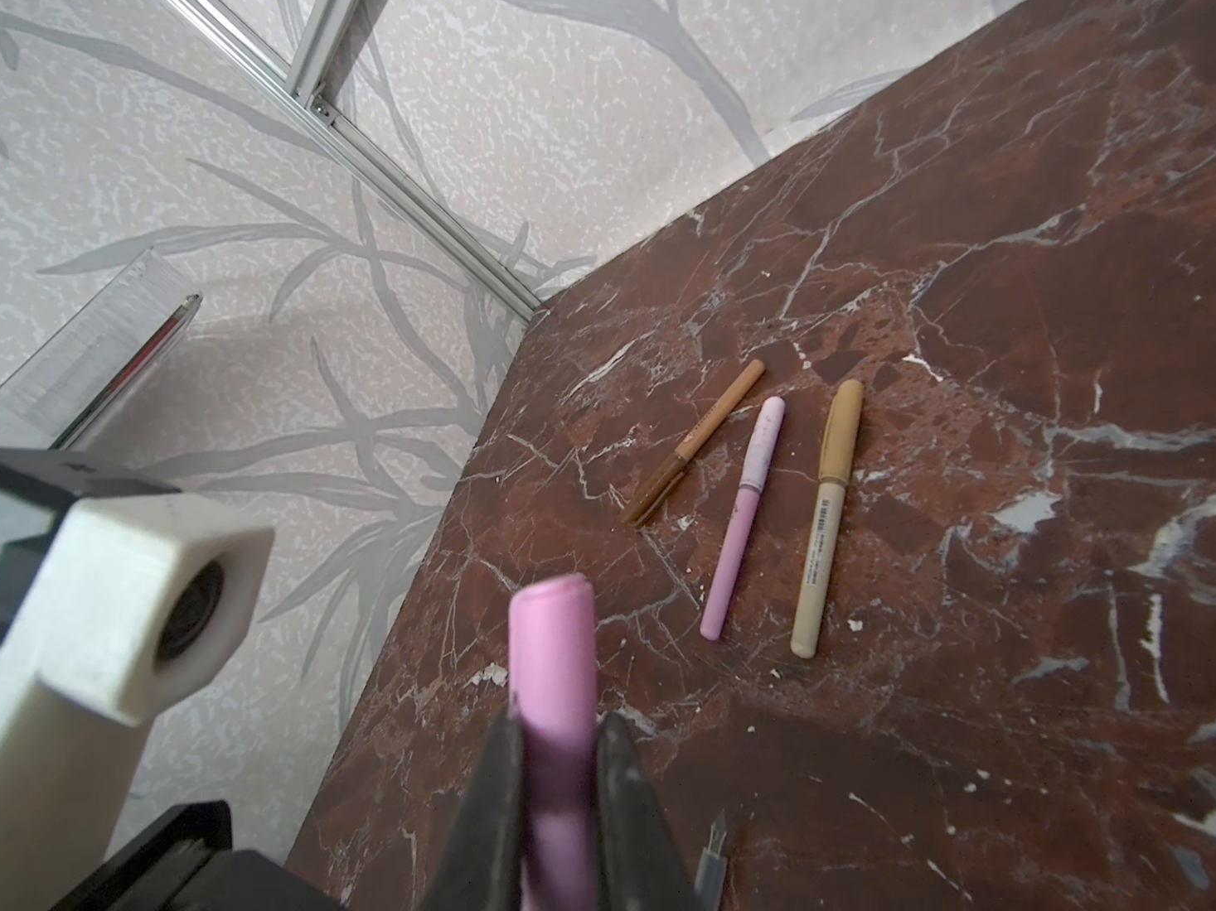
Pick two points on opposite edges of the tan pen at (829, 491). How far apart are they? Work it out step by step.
Actual span ~ 14.0 cm
Edge pixels: (802, 656), (849, 379)
Span in pixels = sqrt((849 - 802)**2 + (656 - 379)**2) = 281 px
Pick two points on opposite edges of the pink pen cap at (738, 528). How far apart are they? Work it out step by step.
Actual span ~ 14.0 cm
Edge pixels: (708, 639), (775, 396)
Span in pixels = sqrt((775 - 708)**2 + (639 - 396)**2) = 252 px
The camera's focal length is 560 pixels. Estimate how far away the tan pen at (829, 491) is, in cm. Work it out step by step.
Depth = focal length * actual span / span in pixels = 560 * 14.0 / 281 = 27.9 cm
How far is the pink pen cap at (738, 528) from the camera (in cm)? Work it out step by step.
Depth = focal length * actual span / span in pixels = 560 * 14.0 / 252 = 31.1 cm
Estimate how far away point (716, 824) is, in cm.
24.4
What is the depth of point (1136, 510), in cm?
19.6
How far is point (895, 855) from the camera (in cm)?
19.5
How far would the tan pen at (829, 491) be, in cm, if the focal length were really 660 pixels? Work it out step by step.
Depth = focal length * actual span / span in pixels = 660 * 14.0 / 281 = 32.9 cm
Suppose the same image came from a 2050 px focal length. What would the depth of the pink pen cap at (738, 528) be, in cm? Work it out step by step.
Depth = focal length * actual span / span in pixels = 2050 * 14.0 / 252 = 113.9 cm
